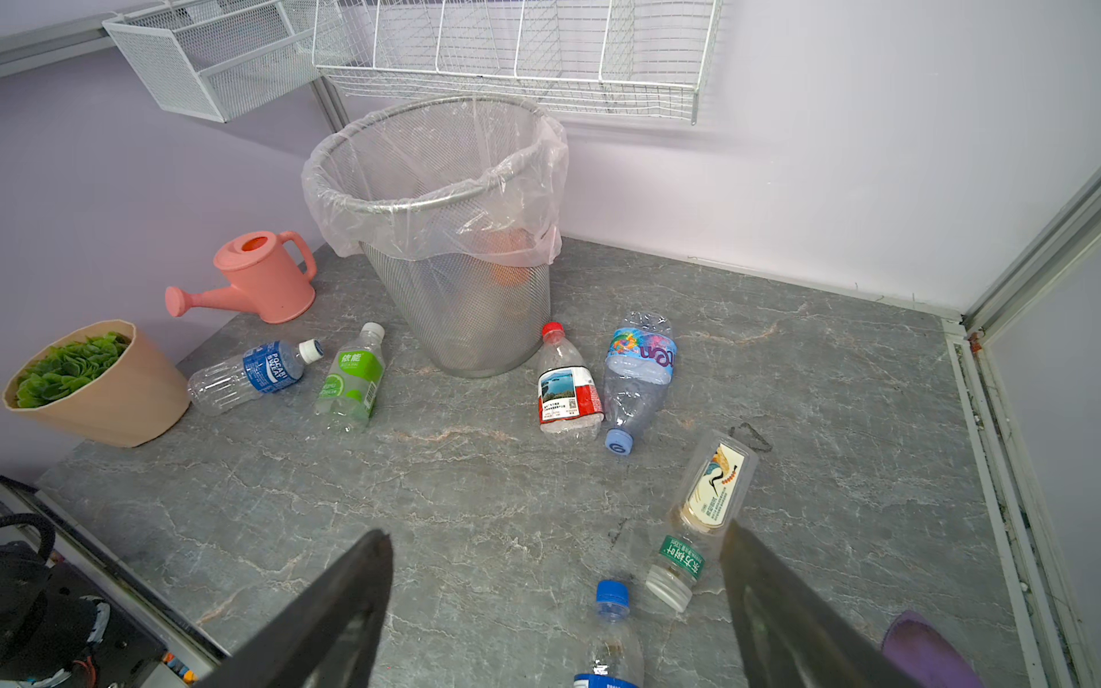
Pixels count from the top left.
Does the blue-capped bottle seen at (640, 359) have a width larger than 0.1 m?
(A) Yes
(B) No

(B) No

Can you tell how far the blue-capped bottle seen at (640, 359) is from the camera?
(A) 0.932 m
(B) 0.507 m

(B) 0.507 m

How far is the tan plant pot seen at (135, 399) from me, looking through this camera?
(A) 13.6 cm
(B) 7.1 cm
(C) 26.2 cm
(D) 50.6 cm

(D) 50.6 cm

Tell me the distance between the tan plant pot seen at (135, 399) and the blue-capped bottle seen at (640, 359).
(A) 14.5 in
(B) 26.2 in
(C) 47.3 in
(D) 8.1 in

(B) 26.2 in

